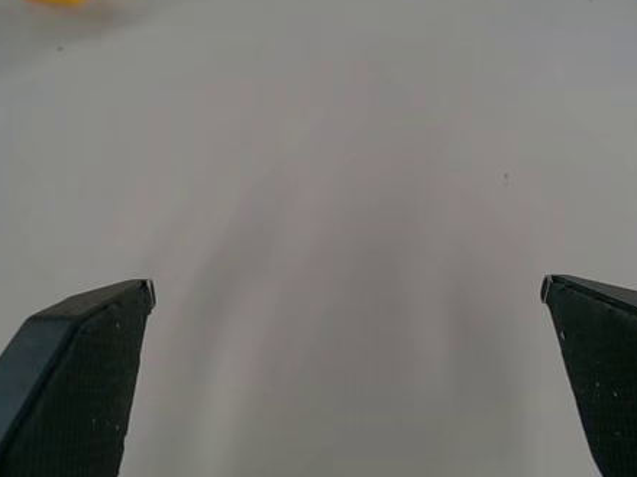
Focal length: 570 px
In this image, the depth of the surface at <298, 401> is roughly 0.162 m.
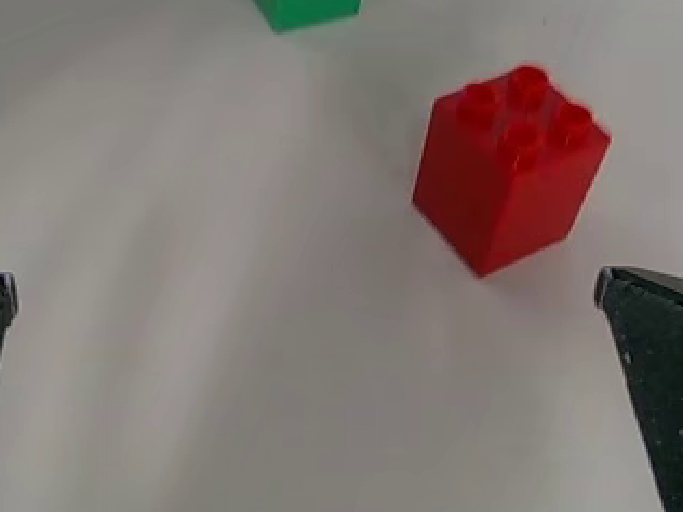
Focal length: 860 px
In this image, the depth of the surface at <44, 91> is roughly 0.255 m.
